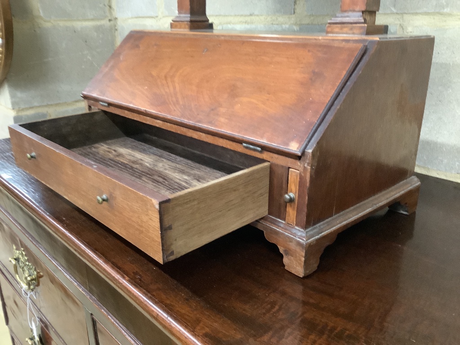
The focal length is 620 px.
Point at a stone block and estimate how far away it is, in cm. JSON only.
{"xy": [56, 62], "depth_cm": 135.3}
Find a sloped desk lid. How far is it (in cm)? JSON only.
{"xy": [229, 83], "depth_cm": 84.8}
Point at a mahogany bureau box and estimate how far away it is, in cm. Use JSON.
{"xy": [238, 137], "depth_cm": 78.6}
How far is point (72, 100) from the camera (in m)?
1.42
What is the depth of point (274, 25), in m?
1.16
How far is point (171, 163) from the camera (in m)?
0.97
